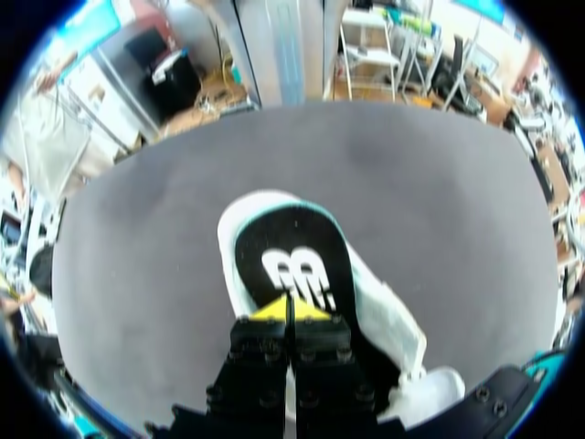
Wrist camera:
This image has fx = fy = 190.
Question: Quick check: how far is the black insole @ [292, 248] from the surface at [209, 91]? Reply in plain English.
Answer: Taking depth into account, the black insole @ [292, 248] and the surface at [209, 91] are 85.1 inches apart.

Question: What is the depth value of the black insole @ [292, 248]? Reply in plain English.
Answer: Seen from the camera, the black insole @ [292, 248] lies at a depth of 3.6 inches.

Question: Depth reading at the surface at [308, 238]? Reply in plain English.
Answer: Measured from the camera, the surface at [308, 238] is 3.5 inches away.

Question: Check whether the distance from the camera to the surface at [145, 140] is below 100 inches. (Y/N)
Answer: Y

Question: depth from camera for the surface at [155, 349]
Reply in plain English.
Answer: From where the picture was taken, the surface at [155, 349] is about 6.8 inches away.

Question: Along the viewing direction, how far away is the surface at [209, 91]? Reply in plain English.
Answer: The surface at [209, 91] is at a depth of 60.3 inches.

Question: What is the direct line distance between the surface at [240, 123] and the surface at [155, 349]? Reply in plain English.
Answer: A string stretched from the surface at [240, 123] to the surface at [155, 349] would measure 14.4 inches.

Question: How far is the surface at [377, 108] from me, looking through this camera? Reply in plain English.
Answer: The camera is separated from the surface at [377, 108] by 10.5 inches.

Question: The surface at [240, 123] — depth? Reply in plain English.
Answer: Along the camera's viewing axis, the surface at [240, 123] is 10.8 inches out.

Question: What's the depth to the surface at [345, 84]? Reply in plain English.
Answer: Relative to the camera, the surface at [345, 84] sits at a depth of 53.7 inches.

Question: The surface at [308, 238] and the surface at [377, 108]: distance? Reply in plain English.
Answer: The 3D distance between the surface at [308, 238] and the surface at [377, 108] comes to 12.0 inches.

